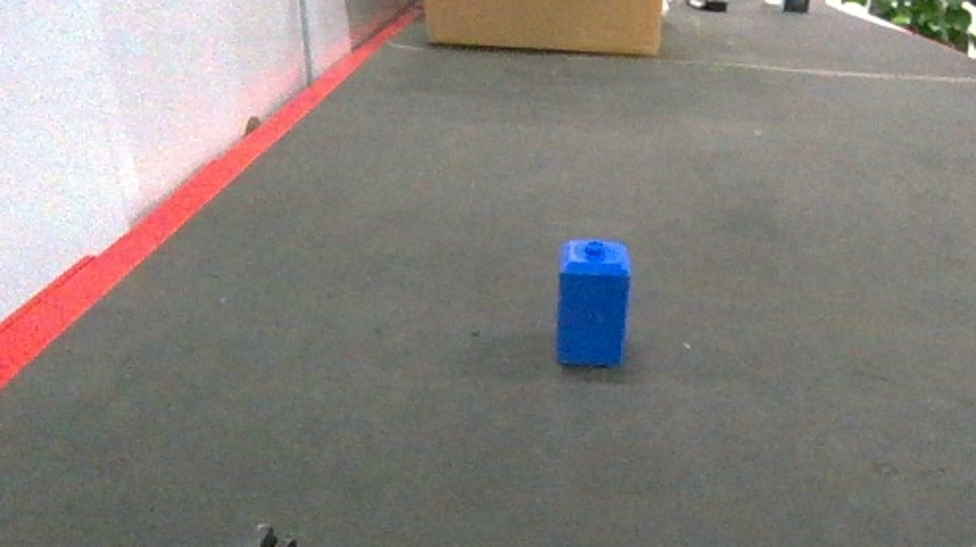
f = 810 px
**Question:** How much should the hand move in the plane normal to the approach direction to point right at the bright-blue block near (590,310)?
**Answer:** 0.5 inches right; 6.8 inches down

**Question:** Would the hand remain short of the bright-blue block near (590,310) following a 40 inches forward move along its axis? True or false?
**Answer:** false

